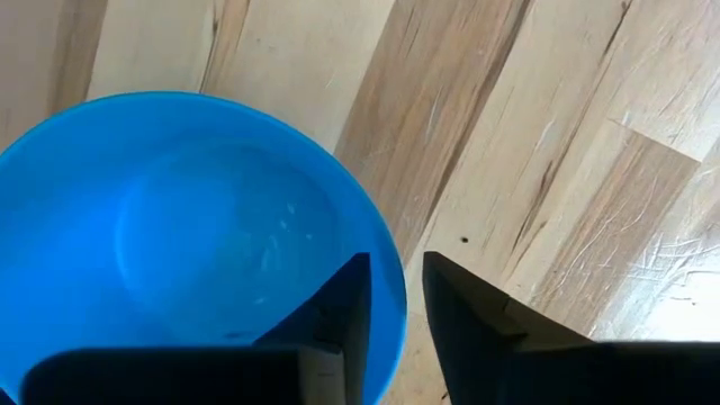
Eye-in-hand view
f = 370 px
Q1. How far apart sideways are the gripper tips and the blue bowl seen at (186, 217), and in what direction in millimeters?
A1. Left 82 mm

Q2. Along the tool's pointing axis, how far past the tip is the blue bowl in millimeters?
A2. 37 mm

